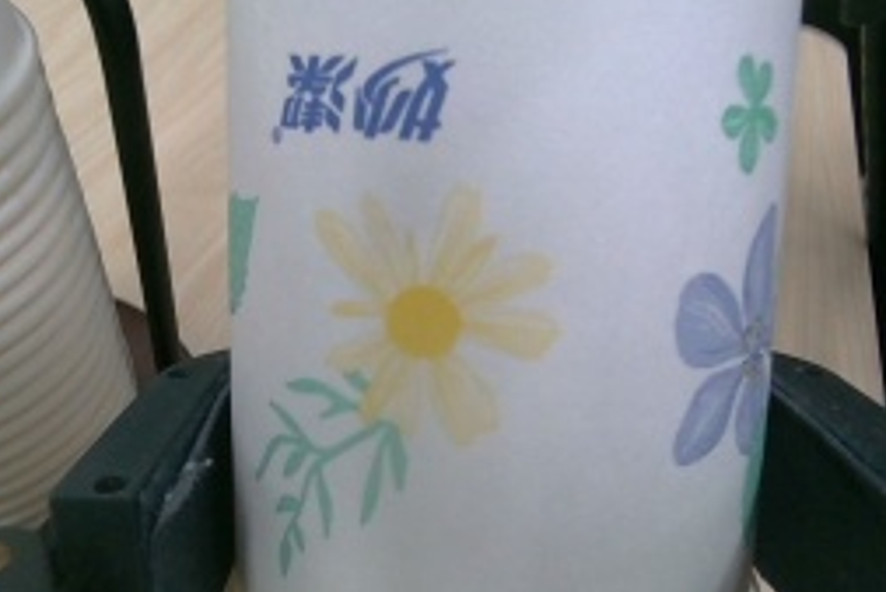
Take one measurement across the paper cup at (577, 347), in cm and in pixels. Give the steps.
Actual size ≈ 4.5 cm
Endpoints: (237, 346), (766, 349)
Size in pixels = √((766 − 237)² + (349 − 346)²) = 529 px
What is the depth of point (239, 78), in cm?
6.2
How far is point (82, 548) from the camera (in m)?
0.062
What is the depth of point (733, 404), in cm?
6.2
